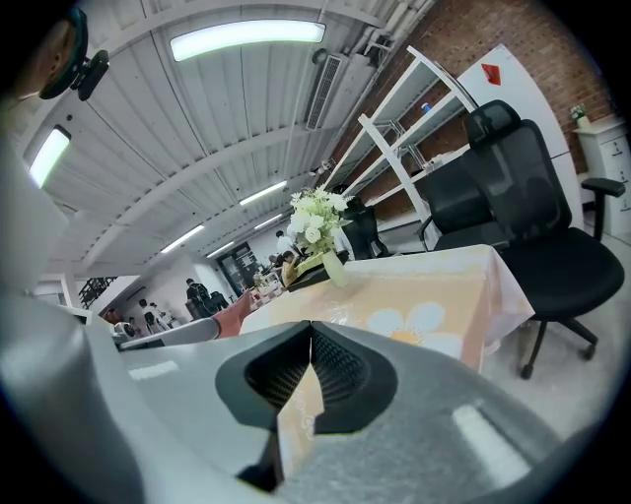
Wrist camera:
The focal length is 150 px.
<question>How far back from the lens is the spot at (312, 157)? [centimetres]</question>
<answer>357.4 centimetres</answer>
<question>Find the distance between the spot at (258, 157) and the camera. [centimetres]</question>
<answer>255.3 centimetres</answer>
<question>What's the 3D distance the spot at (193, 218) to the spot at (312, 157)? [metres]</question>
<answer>3.360 metres</answer>
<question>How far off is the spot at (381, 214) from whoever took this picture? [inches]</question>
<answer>107.2 inches</answer>
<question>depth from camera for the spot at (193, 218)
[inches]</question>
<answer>119.1 inches</answer>
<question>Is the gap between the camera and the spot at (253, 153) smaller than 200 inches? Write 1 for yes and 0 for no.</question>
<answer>1</answer>
